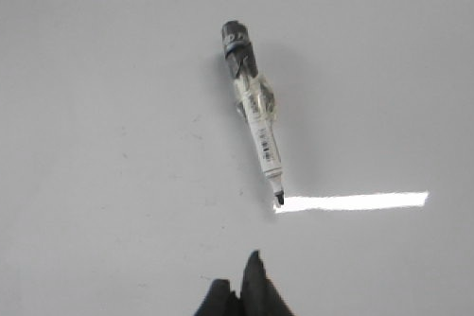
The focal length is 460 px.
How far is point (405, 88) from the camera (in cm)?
35.6
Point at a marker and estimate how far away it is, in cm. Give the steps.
Pixel: (254, 95)
Edges: (236, 21), (279, 206)
Apparent size = sqrt((279 - 236)**2 + (206 - 21)**2) = 190 px
Real size ~ 13.5 cm
Depth = focal length * real size / apparent size = 460 * 13.5 / 190 = 32.7 cm
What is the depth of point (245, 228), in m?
0.349
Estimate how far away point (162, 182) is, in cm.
35.1
